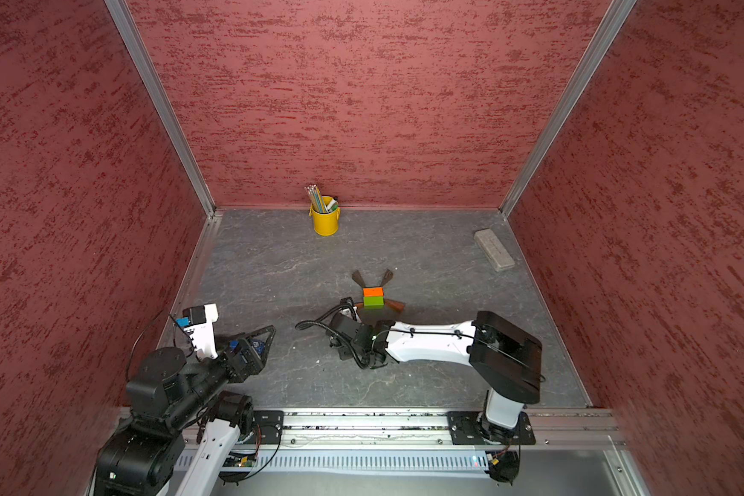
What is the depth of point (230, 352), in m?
0.503
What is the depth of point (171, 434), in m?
0.414
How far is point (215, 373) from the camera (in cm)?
49.7
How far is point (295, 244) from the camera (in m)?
1.125
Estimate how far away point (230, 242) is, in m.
1.126
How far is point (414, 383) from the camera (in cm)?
83.1
